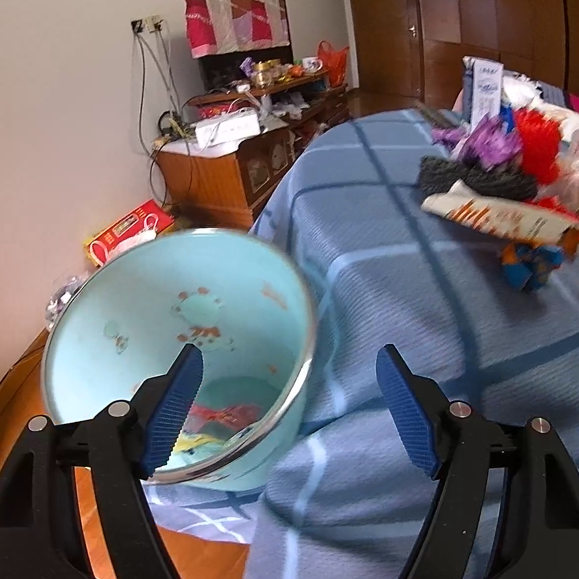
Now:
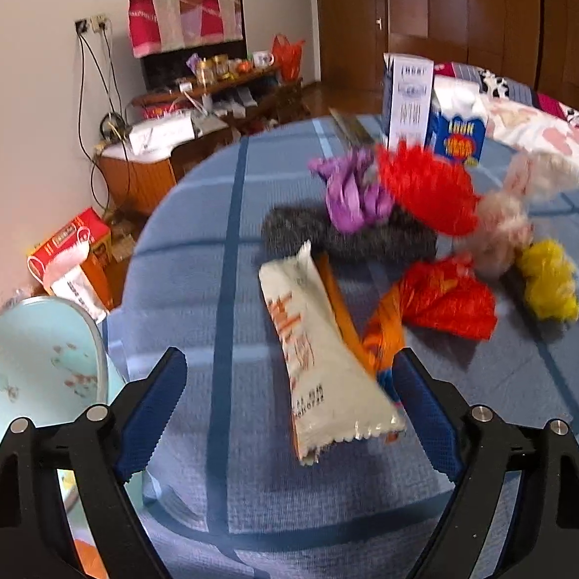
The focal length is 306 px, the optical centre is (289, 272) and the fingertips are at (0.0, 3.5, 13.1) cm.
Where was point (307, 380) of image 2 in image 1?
[526, 224]
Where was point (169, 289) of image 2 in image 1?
[352, 210]
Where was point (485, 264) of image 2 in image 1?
[567, 202]
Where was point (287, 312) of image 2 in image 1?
[475, 210]
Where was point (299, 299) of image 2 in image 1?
[482, 201]
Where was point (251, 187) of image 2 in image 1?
[380, 152]
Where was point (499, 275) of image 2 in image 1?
[576, 211]
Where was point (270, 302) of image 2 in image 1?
[451, 211]
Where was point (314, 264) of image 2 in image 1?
[471, 191]
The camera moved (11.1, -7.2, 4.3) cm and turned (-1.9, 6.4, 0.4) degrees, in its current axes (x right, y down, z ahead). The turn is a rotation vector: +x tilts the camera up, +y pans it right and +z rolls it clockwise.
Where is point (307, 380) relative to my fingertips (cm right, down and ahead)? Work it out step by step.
Same point in image 1: (526, 224)
Lens distortion: too large to triangulate
Depth ≈ 10.3 cm
Right of the camera ≈ 0.6 cm
Down from the camera ≈ 3.8 cm
From the fingertips = (right, down, depth) - fingertips = (0.6, 3.8, 10.3) - (0.0, 3.5, 13.1) = (0.6, 0.3, -2.8) cm
Between the fingers? maybe
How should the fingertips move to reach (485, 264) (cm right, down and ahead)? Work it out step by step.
Same point in image 1: (567, 202)
Lens distortion: too large to triangulate
Depth ≈ 18.6 cm
Right of the camera ≈ 14.1 cm
Down from the camera ≈ -0.6 cm
From the fingertips = (right, down, depth) - fingertips = (14.1, -0.6, 18.6) - (0.0, 3.5, 13.1) = (14.1, -4.1, 5.5) cm
Between the fingers? no
